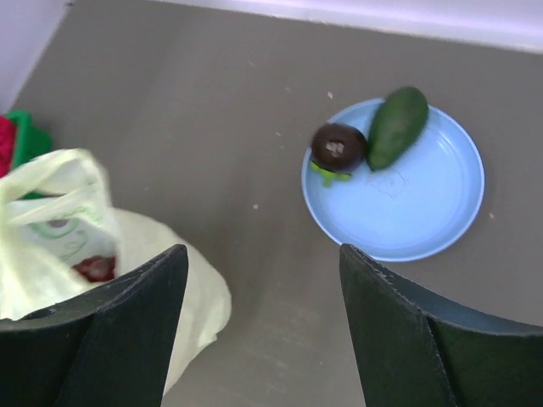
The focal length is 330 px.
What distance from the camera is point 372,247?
0.38m

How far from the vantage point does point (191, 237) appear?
1.468ft

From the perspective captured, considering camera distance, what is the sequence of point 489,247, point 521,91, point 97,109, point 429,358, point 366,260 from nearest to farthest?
point 429,358 < point 366,260 < point 489,247 < point 521,91 < point 97,109

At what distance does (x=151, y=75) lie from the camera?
1.794 feet

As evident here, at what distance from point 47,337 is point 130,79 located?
0.59 m

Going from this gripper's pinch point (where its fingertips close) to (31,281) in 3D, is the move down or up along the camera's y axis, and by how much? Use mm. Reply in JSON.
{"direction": "down", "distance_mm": 28}

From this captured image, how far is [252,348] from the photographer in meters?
0.39

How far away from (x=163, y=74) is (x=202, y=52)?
0.241 ft

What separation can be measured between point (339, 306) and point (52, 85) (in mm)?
619

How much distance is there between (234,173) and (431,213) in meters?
0.25

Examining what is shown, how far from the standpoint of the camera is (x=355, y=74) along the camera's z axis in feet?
1.51

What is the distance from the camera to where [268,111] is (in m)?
0.48

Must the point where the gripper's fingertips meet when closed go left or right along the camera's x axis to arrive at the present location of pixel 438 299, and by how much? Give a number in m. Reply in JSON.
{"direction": "right", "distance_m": 0.048}

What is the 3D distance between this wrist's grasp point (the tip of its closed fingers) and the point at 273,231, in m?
0.28

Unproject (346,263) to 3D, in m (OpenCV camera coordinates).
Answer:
(0.031, 0.023, 0.136)

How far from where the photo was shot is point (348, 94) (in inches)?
17.93

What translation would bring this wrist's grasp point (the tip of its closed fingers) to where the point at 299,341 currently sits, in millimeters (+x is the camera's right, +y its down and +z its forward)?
(36, 135, 232)

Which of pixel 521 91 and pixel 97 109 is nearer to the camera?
pixel 521 91

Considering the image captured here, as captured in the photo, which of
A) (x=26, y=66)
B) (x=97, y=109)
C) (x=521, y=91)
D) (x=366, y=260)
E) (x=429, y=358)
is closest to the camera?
(x=429, y=358)

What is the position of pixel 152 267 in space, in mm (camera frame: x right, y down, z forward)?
(-40, 20, 111)

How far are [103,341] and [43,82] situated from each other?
2.294 feet

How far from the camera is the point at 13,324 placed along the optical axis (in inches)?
2.51

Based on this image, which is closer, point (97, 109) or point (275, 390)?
point (275, 390)

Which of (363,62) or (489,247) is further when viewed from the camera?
(363,62)

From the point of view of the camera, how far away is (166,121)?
512 millimetres

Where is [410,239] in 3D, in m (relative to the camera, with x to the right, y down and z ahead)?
(0.158, 0.038, 0.376)

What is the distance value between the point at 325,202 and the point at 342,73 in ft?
0.64
